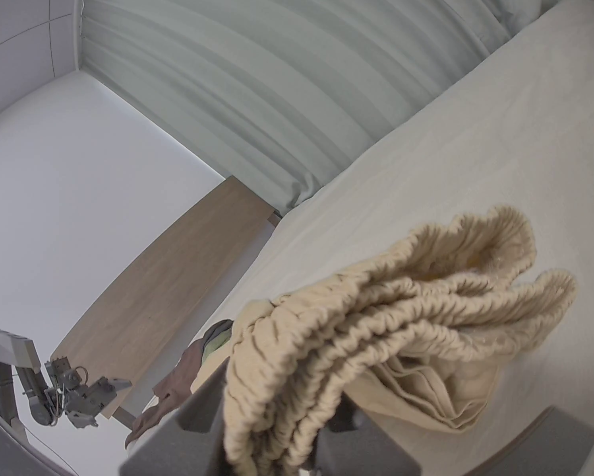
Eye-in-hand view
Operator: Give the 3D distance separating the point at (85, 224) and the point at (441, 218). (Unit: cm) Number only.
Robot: 142.1
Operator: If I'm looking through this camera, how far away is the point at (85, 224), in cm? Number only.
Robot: 76.8
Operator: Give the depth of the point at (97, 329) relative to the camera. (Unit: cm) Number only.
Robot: 60.3
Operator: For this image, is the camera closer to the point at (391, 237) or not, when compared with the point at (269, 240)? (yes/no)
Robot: Yes.
